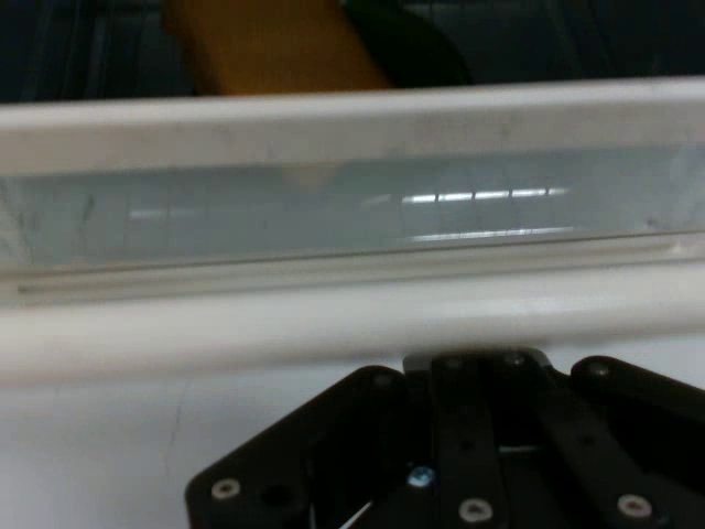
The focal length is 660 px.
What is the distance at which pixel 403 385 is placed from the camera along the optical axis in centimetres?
13.8

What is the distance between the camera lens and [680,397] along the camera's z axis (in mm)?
131

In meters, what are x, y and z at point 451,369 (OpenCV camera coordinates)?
(0.020, 0.022, 0.138)

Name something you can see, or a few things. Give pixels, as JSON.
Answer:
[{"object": "handle bar", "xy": [331, 319]}]

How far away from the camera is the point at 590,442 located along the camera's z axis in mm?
108

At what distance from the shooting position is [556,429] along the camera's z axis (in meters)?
0.11

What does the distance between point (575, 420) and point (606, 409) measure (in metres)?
0.03

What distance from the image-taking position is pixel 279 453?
116mm

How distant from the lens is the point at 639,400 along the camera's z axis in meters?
0.13

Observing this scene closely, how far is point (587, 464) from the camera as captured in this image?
10.2cm

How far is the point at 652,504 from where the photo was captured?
92 millimetres

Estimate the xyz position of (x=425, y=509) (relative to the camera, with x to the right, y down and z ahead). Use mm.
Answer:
(11, 38, 103)
